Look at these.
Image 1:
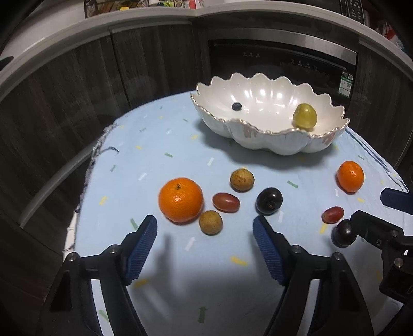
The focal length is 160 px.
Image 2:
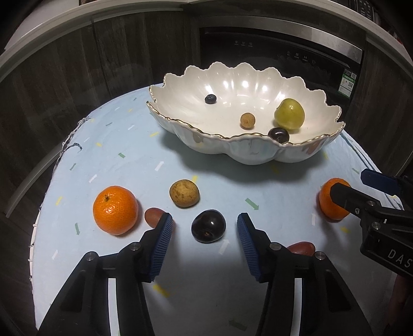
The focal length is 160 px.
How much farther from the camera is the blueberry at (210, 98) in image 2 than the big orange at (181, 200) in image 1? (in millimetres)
122 mm.
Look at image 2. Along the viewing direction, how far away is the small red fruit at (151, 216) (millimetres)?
About 129 mm.
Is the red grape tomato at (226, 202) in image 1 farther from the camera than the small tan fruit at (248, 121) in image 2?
No.
